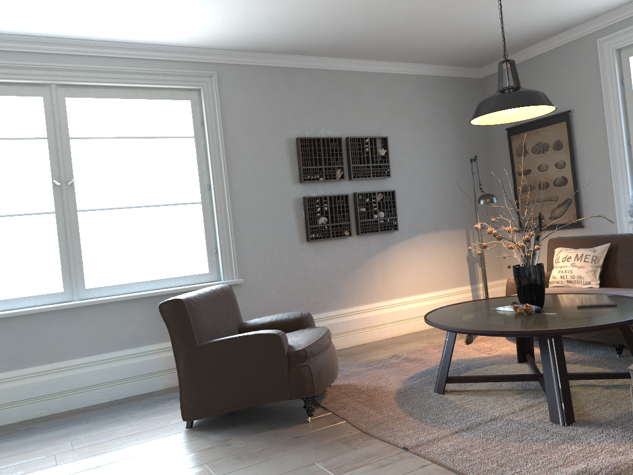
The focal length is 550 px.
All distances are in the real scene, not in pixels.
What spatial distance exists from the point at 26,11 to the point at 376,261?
3.54 meters

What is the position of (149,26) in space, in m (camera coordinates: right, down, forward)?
(-1.23, -1.53, 4.05)

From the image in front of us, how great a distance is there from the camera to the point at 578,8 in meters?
4.63

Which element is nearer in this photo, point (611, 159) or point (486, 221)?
point (611, 159)

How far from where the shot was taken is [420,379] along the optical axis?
3.74 metres

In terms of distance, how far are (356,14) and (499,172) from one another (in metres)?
2.76

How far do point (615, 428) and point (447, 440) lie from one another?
79cm

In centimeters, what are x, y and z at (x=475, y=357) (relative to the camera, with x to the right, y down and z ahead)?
(120, 94, 414)

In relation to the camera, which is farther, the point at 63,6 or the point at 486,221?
the point at 486,221

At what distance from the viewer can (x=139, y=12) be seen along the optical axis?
3.78m

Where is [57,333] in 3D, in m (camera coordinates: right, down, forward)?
(-1.91, 0.73, 4.03)

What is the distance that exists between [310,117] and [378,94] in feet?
2.75

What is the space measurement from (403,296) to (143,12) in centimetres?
348

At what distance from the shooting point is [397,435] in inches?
110

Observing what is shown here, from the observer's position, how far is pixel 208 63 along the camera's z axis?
15.4 feet

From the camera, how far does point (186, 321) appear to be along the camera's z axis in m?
3.26

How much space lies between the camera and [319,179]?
16.7ft

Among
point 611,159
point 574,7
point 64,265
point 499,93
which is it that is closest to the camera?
point 499,93

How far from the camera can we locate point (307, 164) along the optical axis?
16.6 ft

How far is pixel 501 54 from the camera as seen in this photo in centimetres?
568

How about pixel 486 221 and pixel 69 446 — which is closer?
pixel 69 446

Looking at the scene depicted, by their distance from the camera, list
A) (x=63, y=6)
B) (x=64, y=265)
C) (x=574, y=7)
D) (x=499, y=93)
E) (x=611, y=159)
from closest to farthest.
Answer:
(x=499, y=93), (x=63, y=6), (x=64, y=265), (x=574, y=7), (x=611, y=159)

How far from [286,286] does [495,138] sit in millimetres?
2998
